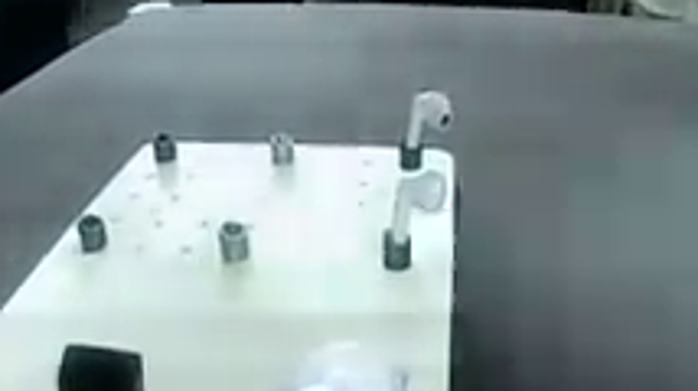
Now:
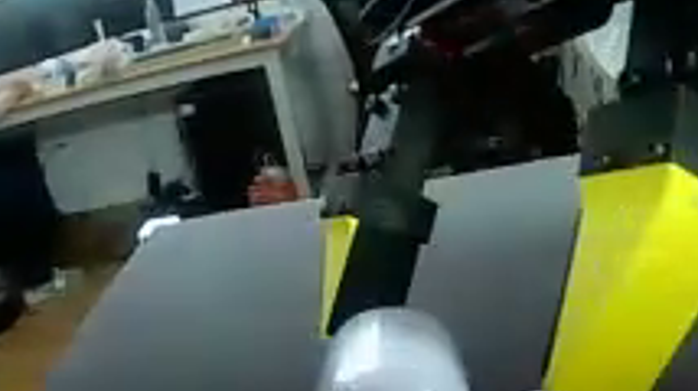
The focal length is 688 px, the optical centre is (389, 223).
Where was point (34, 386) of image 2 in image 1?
hidden
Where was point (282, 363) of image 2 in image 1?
[218, 93]
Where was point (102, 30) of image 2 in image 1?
out of view
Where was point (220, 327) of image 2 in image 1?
[173, 68]
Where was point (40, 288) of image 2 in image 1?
hidden
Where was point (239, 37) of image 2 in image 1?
out of view
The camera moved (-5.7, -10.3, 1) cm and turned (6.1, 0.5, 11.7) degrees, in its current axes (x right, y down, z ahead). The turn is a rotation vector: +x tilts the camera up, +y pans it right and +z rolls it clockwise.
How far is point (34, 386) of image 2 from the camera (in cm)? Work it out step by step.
In image 1: hidden, so can't triangulate
Estimated depth ≈ 180.1 cm
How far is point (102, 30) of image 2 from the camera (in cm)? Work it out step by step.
In image 1: out of view, so can't triangulate
Estimated depth ≈ 236.0 cm
